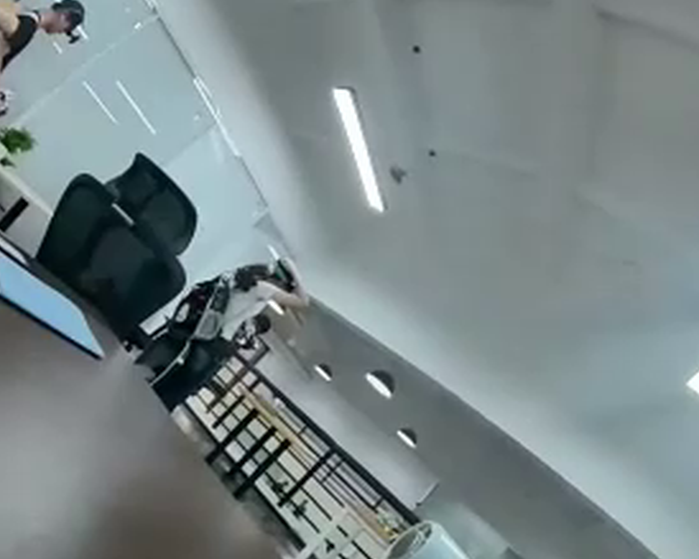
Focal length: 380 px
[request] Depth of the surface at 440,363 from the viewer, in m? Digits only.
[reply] 3.96
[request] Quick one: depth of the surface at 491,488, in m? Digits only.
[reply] 4.99
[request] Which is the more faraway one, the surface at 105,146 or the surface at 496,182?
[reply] surface at 496,182
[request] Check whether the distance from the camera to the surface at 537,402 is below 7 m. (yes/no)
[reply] yes
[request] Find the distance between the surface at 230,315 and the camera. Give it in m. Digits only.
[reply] 2.37
